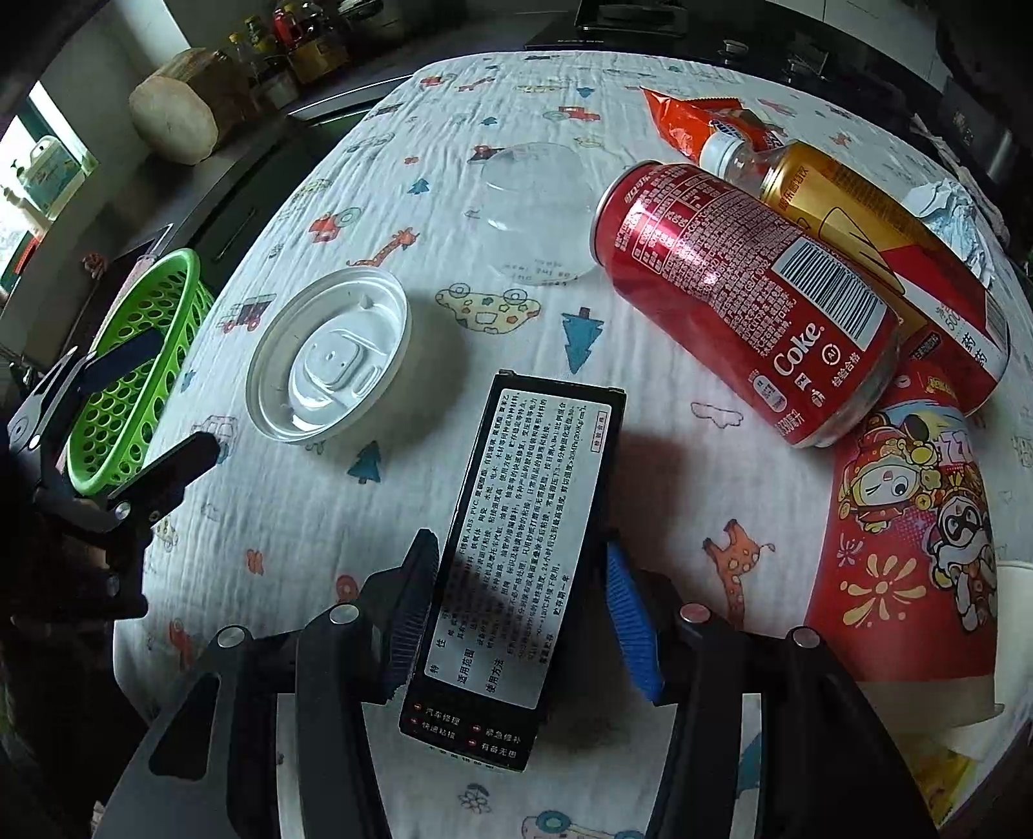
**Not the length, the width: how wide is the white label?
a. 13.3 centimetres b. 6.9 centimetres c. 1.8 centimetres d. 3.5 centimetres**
d. 3.5 centimetres

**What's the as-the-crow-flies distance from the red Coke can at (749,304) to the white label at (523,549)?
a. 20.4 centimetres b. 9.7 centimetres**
b. 9.7 centimetres

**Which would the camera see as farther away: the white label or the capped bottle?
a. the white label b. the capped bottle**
b. the capped bottle

